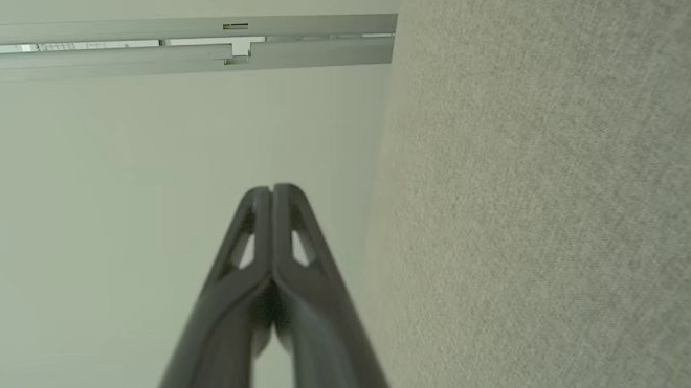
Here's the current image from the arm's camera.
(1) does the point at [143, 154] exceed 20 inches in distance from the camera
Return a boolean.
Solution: True
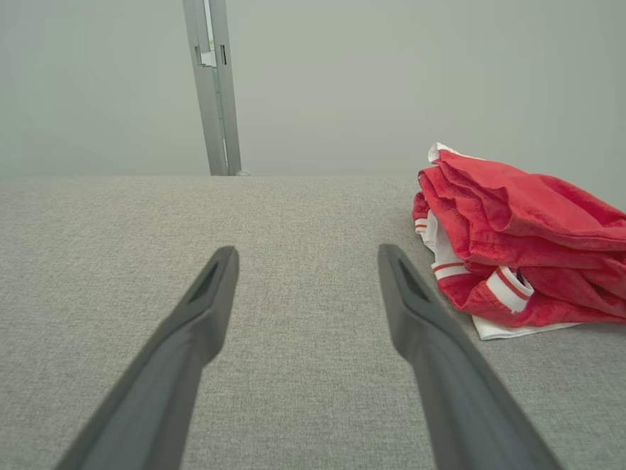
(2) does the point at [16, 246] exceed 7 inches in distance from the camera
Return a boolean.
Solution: True
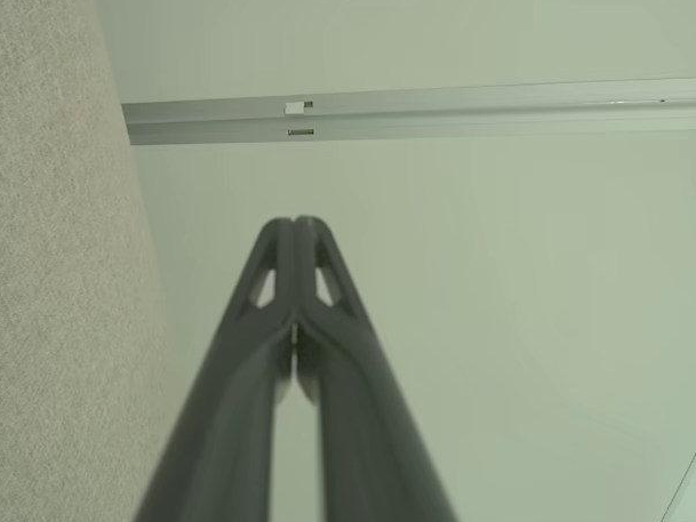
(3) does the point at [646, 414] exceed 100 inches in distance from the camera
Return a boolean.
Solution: False
